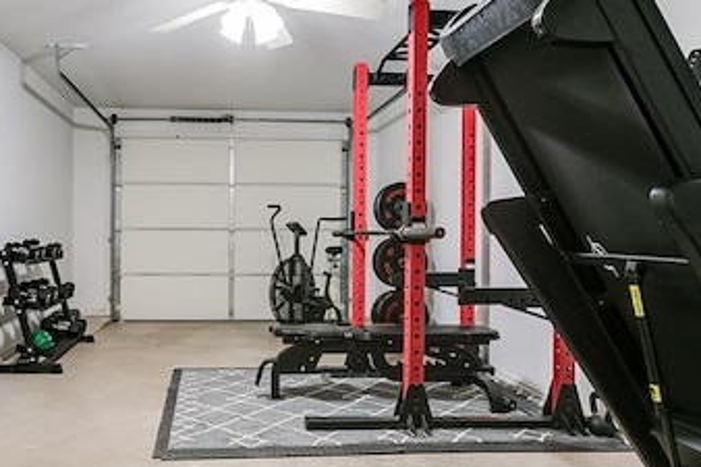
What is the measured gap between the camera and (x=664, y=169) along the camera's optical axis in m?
1.48

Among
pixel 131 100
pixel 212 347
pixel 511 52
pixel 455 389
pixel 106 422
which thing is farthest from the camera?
pixel 131 100

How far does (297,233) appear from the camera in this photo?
21.4ft

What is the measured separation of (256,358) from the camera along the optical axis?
5.29 meters

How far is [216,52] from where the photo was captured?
16.6 ft

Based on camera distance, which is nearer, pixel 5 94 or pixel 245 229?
pixel 5 94

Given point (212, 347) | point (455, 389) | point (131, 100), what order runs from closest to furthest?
1. point (455, 389)
2. point (212, 347)
3. point (131, 100)

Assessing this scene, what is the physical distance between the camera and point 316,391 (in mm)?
4167

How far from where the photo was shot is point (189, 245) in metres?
7.36

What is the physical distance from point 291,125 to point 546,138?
6177 millimetres

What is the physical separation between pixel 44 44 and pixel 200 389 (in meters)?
3.27

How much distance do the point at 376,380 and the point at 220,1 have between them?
3041mm

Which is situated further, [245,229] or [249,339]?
[245,229]

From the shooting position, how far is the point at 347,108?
764cm

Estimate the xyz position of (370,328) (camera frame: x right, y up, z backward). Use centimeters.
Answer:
(10, -66, -406)

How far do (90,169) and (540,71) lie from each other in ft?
22.1

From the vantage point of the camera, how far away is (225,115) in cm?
740

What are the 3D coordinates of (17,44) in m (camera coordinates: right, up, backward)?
(-2.93, 1.67, -4.53)

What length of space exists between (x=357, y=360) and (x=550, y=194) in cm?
253

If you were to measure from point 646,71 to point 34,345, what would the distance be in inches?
180

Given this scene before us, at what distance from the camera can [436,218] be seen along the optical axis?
6008 millimetres

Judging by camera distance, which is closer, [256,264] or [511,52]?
[511,52]

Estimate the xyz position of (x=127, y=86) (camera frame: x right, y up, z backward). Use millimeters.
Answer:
(-2527, 1663, -6044)
